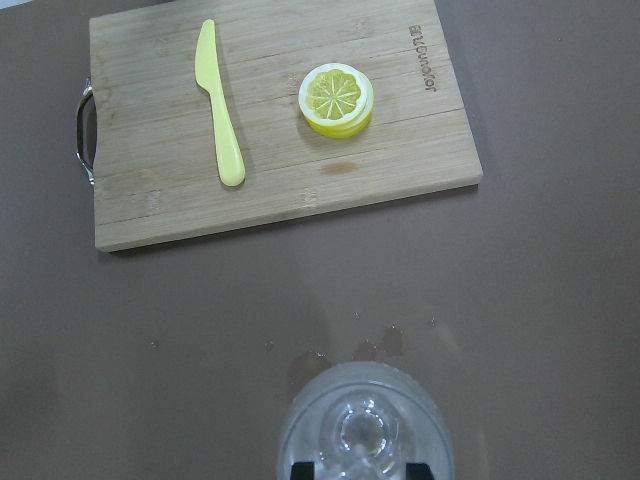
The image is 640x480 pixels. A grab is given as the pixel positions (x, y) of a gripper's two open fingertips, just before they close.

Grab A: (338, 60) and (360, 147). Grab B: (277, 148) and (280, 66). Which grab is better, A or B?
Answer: A

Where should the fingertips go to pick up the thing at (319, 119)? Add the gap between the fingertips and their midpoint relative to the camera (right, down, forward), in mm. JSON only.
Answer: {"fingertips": [[289, 111], [385, 99]], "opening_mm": 83, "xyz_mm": [14, -115, 400]}

